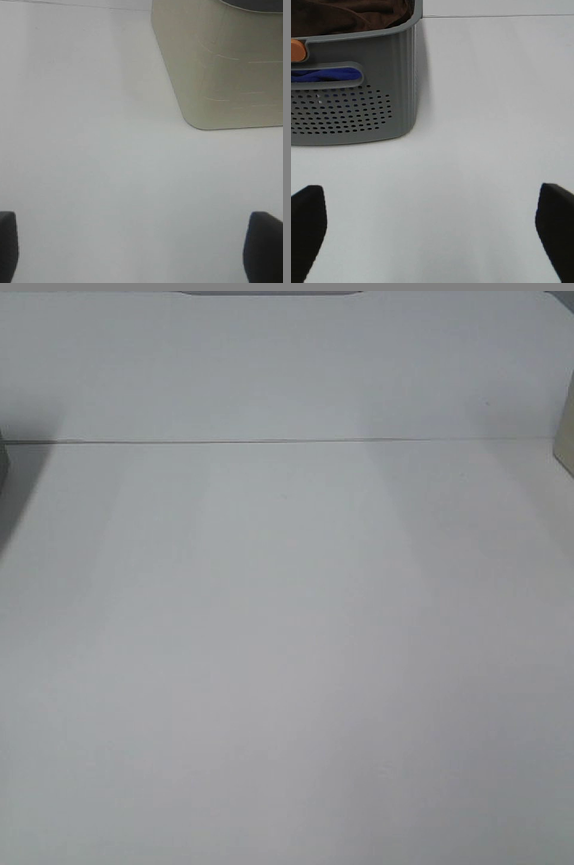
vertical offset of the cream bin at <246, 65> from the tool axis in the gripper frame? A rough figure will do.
2 centimeters up
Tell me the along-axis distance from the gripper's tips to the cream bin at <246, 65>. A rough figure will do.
29 centimeters
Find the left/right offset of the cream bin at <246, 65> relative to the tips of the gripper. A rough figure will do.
14 centimeters right
